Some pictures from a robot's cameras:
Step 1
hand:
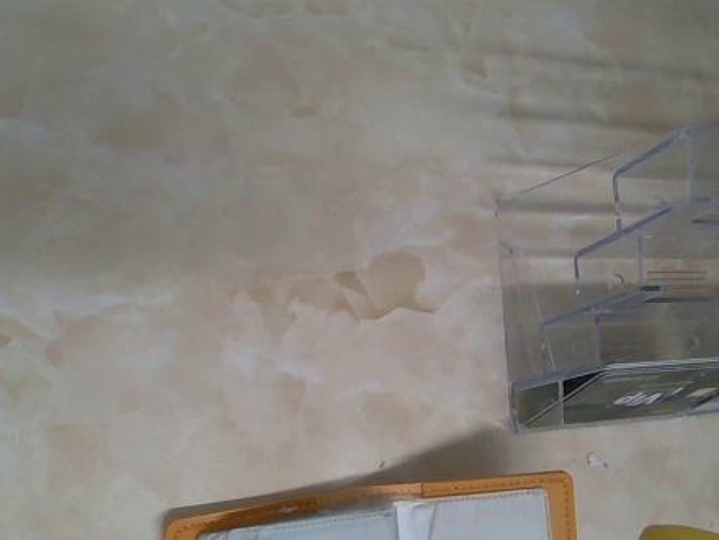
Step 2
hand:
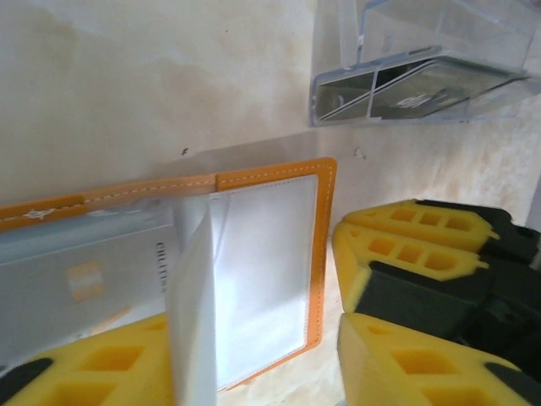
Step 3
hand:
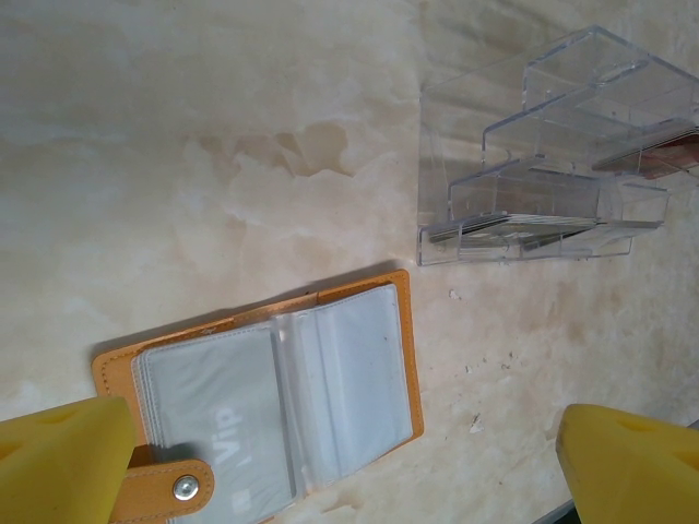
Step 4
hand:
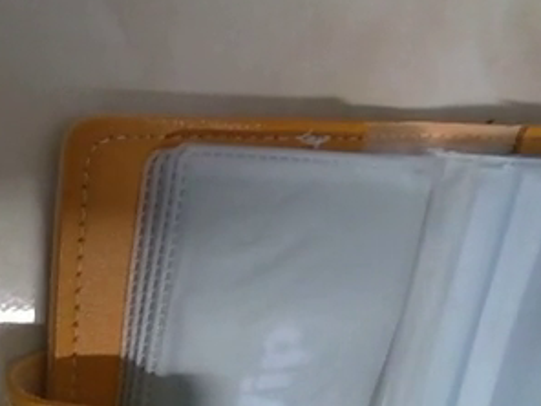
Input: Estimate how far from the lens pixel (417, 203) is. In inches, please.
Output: 5.7
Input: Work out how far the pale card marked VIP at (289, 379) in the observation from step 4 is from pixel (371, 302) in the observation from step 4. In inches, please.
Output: 0.9
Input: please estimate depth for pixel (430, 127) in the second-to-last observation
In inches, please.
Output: 10.0
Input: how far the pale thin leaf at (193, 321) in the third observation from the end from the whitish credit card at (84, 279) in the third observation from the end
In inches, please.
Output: 1.4
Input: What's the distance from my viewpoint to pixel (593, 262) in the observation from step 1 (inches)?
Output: 12.2
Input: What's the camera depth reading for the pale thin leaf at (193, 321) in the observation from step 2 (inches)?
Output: 3.6
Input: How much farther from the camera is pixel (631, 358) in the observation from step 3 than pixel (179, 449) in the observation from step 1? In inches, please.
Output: 7.7
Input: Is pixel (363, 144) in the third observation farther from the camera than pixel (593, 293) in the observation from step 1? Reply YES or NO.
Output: NO
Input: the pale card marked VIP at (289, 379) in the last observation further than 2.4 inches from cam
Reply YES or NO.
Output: YES
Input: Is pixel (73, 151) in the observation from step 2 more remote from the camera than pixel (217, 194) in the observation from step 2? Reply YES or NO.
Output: NO
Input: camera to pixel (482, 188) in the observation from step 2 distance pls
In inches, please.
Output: 13.4
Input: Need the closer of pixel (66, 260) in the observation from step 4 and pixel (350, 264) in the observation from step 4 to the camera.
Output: pixel (66, 260) in the observation from step 4
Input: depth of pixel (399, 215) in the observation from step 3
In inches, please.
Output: 9.7
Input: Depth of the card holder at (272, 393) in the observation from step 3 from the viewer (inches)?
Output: 7.8
